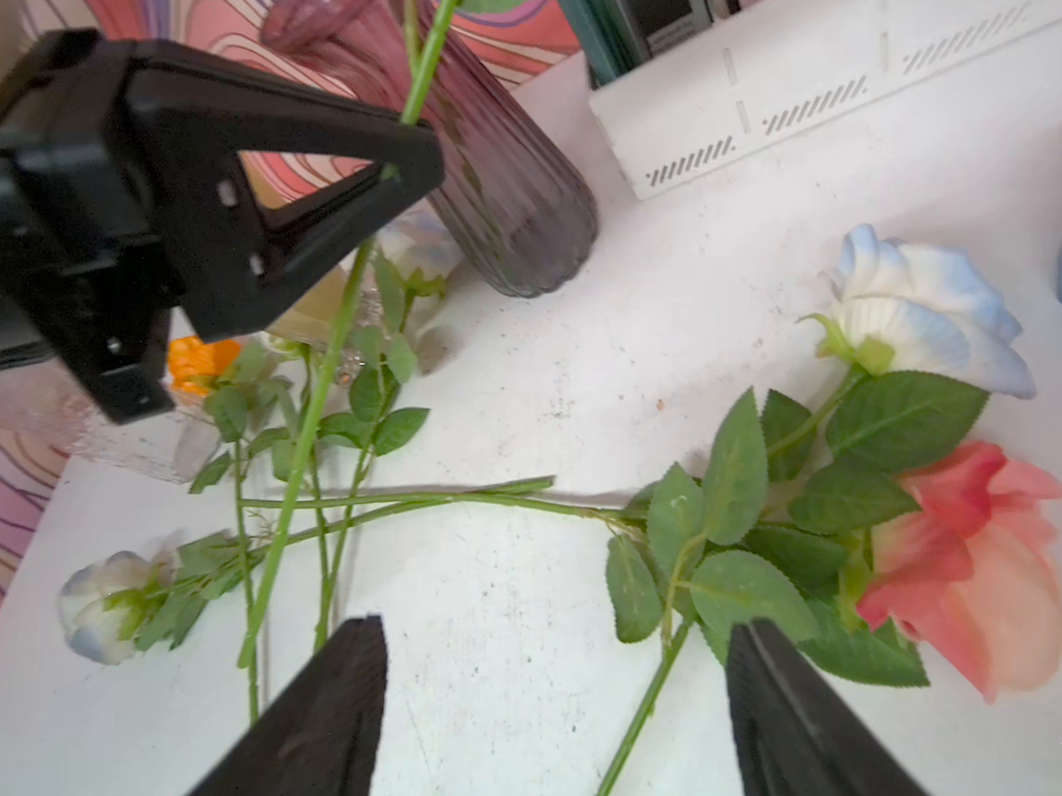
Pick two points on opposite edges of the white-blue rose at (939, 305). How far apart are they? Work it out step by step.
True size ≈ 4.9 cm
Edges: (921, 371), (956, 249)
Size in pixels = √((956 - 921)² + (371 - 249)²) = 127 px
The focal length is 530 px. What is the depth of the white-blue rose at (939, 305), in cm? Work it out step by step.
Depth = focal length · true size / size in pixels = 530 · 4.9 / 127 = 20.4 cm
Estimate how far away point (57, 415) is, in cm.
43.5
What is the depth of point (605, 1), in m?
0.302
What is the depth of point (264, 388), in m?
0.509
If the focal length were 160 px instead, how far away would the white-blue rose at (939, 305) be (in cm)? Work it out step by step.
Depth = focal length · true size / size in pixels = 160 · 4.9 / 127 = 6.2 cm
